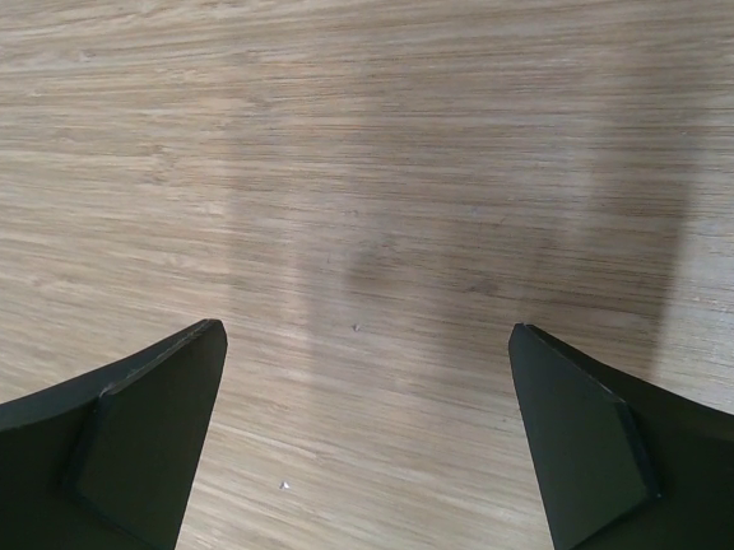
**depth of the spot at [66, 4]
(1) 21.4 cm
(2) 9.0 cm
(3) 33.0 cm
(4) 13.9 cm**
1

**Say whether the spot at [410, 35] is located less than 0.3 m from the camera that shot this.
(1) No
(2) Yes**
2

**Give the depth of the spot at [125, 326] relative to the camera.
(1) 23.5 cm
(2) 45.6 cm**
1

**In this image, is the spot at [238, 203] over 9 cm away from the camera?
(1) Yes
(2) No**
1

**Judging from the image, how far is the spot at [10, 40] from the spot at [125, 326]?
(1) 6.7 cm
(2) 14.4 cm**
2

